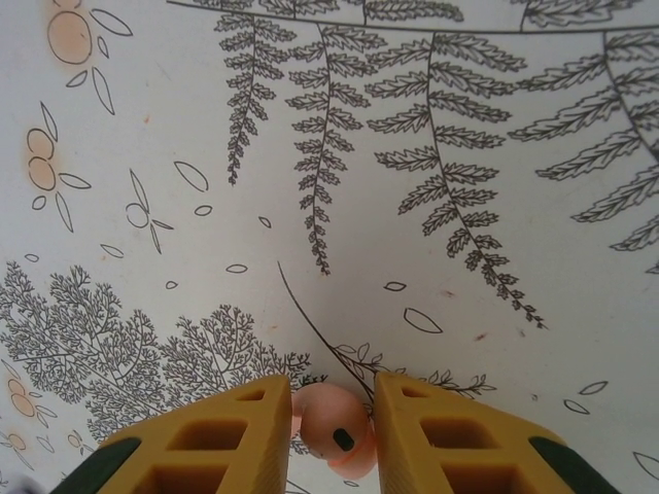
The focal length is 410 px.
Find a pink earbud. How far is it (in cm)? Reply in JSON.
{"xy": [330, 427], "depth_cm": 8.6}
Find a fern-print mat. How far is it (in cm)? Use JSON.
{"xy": [432, 154], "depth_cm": 7.3}
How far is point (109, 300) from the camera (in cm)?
11.5
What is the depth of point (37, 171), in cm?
10.8
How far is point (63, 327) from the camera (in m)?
0.126
